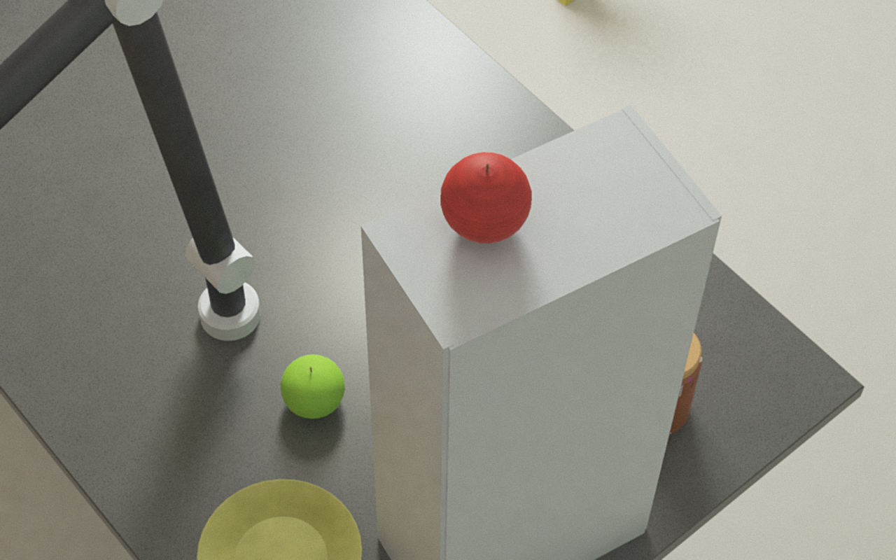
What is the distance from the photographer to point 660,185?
62.67 inches

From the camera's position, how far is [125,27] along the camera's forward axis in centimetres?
173.3

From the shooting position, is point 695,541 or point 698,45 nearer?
point 695,541

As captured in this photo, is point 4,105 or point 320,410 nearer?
point 4,105

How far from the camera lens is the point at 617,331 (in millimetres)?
1634

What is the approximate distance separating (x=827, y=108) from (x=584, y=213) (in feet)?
7.325

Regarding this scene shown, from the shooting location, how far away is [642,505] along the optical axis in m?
2.033

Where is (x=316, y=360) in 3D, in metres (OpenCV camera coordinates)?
(-0.168, 0.103, 2.162)

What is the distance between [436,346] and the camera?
1502 mm

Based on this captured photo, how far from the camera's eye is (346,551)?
2077 mm

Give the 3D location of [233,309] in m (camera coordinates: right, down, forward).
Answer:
(-0.283, 0.038, 2.232)

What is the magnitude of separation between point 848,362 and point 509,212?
1.957 m

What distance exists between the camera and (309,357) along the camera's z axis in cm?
216.9

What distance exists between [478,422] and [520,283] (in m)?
0.170

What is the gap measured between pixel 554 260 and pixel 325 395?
675 millimetres

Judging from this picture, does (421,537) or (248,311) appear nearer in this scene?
(421,537)

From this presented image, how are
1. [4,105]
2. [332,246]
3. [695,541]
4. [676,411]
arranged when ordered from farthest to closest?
[695,541], [332,246], [676,411], [4,105]

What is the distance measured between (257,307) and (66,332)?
0.261 metres

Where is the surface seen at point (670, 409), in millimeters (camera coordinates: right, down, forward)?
(244, 142, 1852)

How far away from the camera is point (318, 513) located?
2.110 m

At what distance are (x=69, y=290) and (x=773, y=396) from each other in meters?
0.960

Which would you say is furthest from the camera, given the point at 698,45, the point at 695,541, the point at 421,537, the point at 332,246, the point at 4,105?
the point at 698,45

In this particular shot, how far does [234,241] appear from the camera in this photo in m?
2.167
